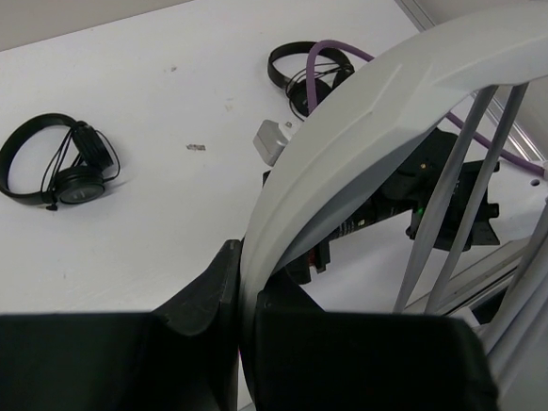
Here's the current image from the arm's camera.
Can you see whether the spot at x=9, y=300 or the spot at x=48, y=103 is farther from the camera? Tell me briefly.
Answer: The spot at x=48, y=103 lies farther out.
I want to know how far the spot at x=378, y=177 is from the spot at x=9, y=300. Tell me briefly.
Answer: Close to 22.3 inches.
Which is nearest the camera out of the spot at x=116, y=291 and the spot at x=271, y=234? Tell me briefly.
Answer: Should be the spot at x=271, y=234.
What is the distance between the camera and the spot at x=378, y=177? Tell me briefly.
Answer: Looks like 3.8 inches.
